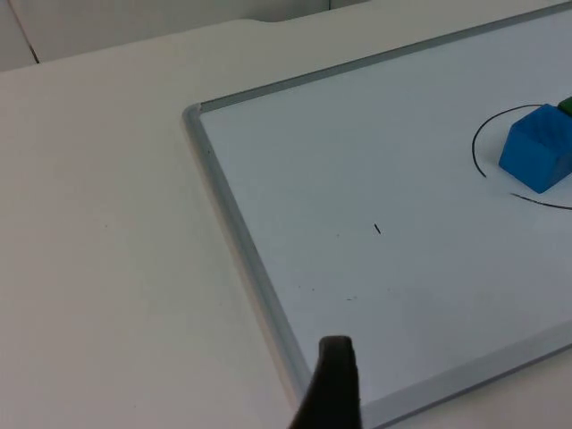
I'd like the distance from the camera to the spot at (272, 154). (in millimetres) 560 millimetres
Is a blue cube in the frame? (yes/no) yes
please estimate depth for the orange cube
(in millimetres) This image doesn't seem to have an orange cube in it.
